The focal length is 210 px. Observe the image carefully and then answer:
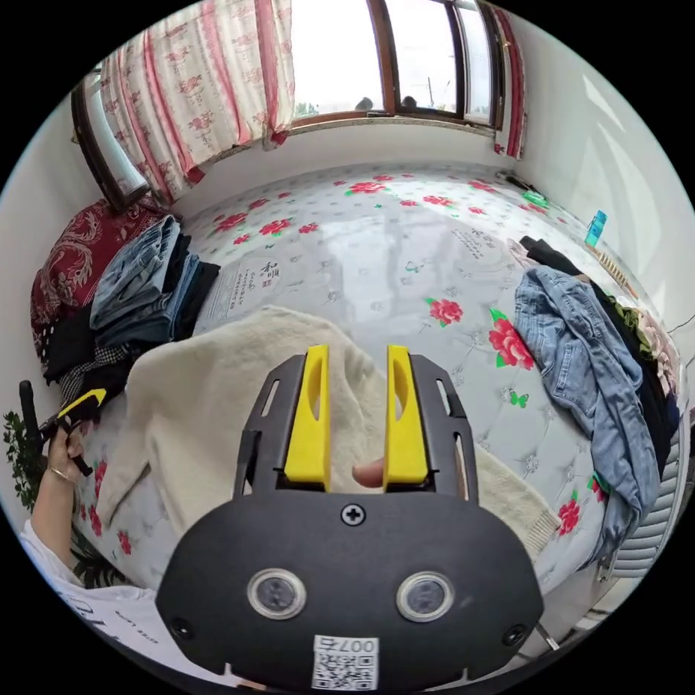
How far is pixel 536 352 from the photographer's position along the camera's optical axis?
339 millimetres

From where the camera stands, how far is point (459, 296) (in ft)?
1.479

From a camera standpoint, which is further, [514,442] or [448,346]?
[448,346]

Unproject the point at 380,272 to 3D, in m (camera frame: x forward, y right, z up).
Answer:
(0.518, 0.083, 0.191)

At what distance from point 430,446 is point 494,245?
0.784m

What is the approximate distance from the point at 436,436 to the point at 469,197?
4.022ft

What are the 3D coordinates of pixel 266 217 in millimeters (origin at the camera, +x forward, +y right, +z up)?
(829, -376, 603)

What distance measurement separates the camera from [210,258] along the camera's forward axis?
2.334ft

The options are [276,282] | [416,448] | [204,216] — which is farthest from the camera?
[204,216]

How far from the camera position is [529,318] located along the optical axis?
389 millimetres

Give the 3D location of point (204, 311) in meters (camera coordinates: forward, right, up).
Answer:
(0.536, -0.425, 0.107)

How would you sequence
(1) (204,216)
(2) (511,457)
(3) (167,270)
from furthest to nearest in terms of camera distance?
(1) (204,216), (3) (167,270), (2) (511,457)

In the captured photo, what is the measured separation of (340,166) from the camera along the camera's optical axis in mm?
1118

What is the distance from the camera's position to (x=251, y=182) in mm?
1048

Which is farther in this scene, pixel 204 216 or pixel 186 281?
pixel 204 216

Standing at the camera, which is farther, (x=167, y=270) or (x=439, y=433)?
(x=167, y=270)

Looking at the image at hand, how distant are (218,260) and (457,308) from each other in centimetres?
83.0

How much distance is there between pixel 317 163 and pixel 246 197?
0.509 meters

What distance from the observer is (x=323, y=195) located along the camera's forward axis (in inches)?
34.73

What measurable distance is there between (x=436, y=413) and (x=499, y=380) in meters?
0.366

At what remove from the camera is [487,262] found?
514 mm

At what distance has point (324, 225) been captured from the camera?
0.697 meters

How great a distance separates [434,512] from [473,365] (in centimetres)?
38.5
